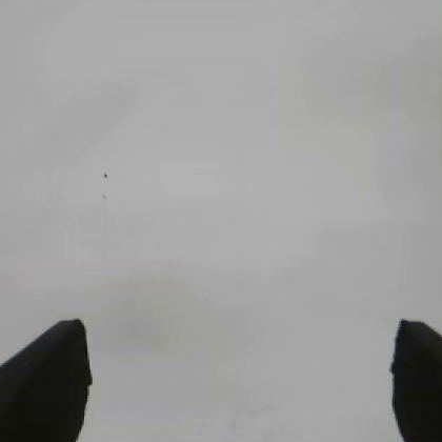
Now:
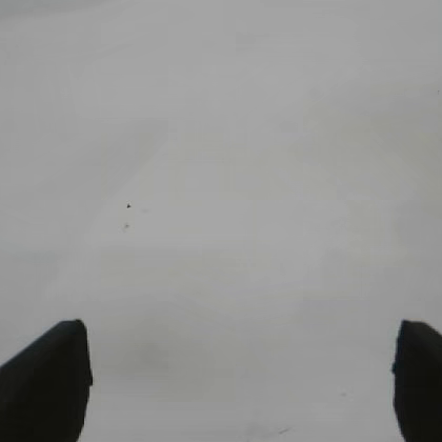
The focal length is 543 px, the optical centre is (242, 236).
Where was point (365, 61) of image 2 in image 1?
[353, 12]
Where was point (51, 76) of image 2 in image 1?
[19, 30]
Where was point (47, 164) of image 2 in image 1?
[20, 127]
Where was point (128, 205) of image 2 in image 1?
[108, 170]
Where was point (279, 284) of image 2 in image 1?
[265, 251]
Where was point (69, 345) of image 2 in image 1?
on the gripper
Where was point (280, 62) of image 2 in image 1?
[263, 14]
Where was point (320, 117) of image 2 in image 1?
[306, 73]
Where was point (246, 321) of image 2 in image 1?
[233, 289]
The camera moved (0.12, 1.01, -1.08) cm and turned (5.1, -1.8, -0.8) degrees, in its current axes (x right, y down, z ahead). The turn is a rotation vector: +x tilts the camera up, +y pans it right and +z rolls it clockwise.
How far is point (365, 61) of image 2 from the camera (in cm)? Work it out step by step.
Match in image 1: (353, 12)
Lens distortion: small
Without the rotation = (353, 12) rotated by (-5.1, 1.8, 0.8) degrees = (370, 67)
Parallax in y = 67 - 61 = 6 px, too small to triangulate
Depth by eye ≈ 53.0 cm
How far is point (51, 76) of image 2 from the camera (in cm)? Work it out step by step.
Match in image 1: (19, 30)
Lens distortion: small
Without the rotation = (19, 30) rotated by (-5.1, 1.8, 0.8) degrees = (47, 83)
Parallax in y = 83 - 76 = 7 px, too small to triangulate
Depth by eye ≈ 50.8 cm
